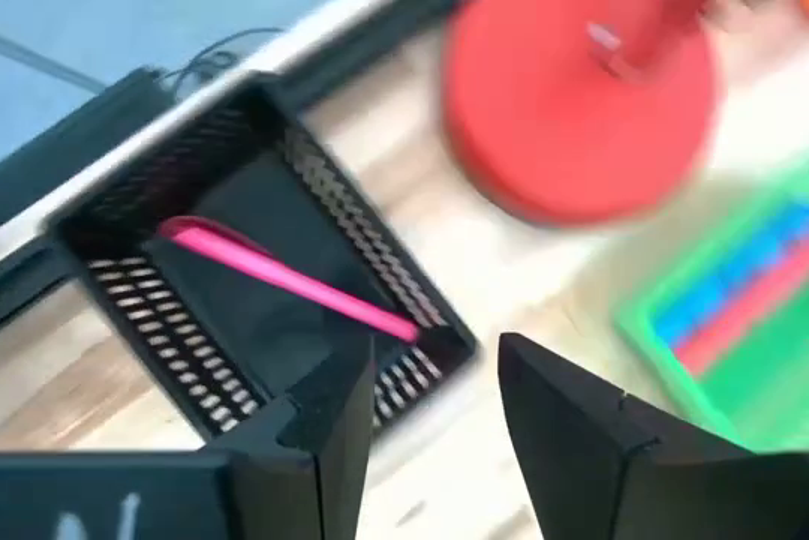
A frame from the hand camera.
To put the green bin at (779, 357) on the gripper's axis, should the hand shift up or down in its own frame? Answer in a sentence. You'd move down.
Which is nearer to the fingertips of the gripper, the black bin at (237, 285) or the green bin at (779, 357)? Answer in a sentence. It's the black bin that's closer.
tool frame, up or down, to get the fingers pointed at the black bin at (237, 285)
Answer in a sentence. Go down.
